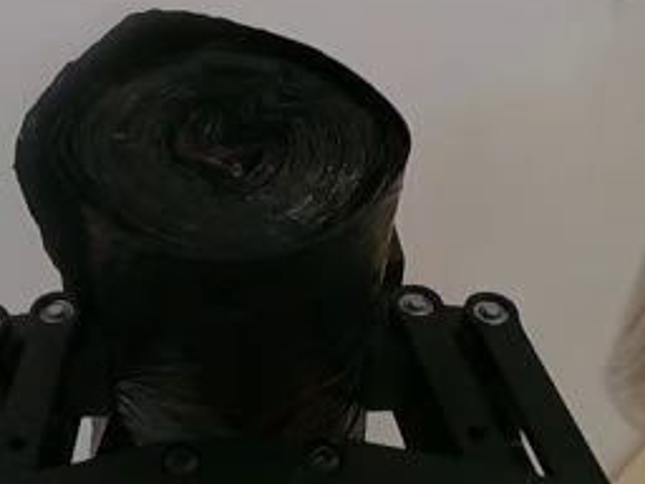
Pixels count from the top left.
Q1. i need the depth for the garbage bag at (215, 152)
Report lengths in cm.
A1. around 13.9 cm

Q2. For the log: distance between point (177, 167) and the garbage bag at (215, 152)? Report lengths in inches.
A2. around 0.2 in

